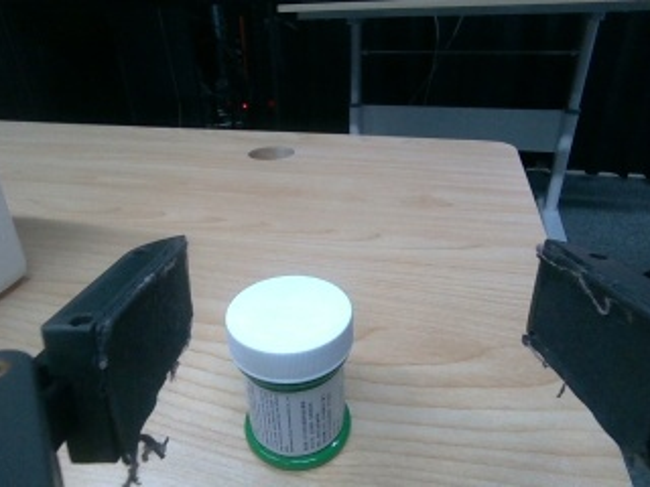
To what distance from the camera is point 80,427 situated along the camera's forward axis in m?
0.067

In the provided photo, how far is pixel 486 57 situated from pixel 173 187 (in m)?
1.889

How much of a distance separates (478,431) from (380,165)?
303 mm

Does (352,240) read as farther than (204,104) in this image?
No

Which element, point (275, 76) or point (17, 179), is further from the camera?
point (275, 76)

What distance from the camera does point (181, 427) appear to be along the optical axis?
0.545 ft

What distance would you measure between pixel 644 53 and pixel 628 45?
0.076 meters

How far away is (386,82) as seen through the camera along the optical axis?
78.64 inches

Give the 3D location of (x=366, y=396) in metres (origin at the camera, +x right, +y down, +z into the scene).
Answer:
(0.017, 0.062, 0.178)

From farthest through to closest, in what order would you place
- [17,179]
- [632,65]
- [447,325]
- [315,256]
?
[632,65], [17,179], [315,256], [447,325]

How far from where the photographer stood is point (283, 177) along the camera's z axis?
15.92 inches

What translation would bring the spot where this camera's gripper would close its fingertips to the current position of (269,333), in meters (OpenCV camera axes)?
(-0.023, 0.020, 0.019)

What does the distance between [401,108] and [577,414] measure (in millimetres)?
1455

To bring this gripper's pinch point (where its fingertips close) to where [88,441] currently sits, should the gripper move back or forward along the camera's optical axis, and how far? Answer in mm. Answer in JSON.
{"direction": "back", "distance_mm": 45}

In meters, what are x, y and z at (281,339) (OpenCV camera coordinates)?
(-0.013, 0.028, 0.129)

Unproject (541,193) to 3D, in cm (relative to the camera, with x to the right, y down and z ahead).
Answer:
(83.7, -19.3, 172.2)

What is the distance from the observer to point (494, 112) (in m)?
1.441

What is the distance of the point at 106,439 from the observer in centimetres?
6.7

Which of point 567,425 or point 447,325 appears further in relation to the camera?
point 447,325

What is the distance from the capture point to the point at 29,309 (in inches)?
9.18

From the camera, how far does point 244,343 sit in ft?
0.419

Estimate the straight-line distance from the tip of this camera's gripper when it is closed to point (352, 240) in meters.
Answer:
0.182

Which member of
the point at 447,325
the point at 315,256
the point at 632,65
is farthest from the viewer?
the point at 632,65

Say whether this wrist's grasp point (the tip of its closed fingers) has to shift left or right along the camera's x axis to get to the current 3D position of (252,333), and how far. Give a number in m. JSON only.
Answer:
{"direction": "left", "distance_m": 0.028}

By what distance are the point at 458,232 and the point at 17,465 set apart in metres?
0.285

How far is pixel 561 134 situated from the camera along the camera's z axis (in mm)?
1435

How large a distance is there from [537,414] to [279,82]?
1.913m
